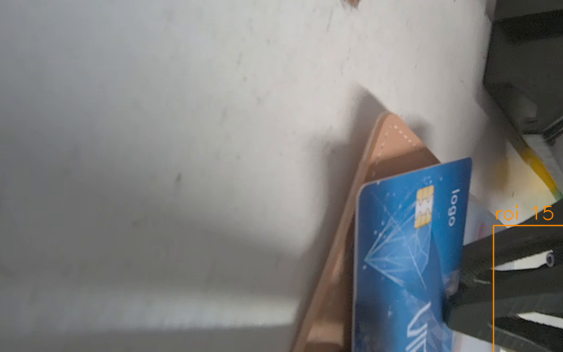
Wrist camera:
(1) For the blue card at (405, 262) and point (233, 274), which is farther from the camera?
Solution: The blue card at (405, 262)
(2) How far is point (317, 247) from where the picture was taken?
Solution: 9 centimetres
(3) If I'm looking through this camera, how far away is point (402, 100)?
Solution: 11 centimetres
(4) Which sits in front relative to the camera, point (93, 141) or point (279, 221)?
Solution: Point (93, 141)
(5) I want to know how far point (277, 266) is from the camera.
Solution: 8 centimetres
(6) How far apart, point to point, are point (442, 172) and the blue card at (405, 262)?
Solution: 3 centimetres
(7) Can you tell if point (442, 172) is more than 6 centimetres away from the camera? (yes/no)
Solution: Yes
